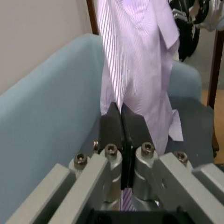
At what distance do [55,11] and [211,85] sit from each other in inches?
40.41

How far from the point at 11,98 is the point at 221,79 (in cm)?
187.7

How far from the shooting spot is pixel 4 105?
0.52 meters

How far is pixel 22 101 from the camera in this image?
56.2cm

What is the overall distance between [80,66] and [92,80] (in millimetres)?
122

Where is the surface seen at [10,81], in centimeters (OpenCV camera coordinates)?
(-42.0, -9.5, 60.0)

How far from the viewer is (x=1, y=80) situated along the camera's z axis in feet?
1.85

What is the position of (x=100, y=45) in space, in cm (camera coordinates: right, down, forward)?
(-7.2, -30.3, 92.7)

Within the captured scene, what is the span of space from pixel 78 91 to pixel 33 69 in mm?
242

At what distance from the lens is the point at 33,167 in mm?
599

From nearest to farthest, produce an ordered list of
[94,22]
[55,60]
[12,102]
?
[12,102] < [55,60] < [94,22]

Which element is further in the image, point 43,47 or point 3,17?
point 43,47

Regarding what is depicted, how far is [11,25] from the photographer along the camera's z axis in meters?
0.60

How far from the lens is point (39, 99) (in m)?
0.62

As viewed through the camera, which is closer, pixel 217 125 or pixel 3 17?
pixel 3 17

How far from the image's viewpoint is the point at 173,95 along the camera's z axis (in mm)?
899

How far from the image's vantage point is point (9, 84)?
599 mm

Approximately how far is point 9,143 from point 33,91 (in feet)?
0.57

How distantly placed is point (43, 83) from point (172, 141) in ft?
2.01

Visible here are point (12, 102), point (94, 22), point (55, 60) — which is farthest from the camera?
point (94, 22)

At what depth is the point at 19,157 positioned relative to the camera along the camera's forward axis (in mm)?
549

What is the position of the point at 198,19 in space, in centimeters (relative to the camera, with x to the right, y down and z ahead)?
(27.5, -22.0, 49.4)

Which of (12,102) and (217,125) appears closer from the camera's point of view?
(12,102)
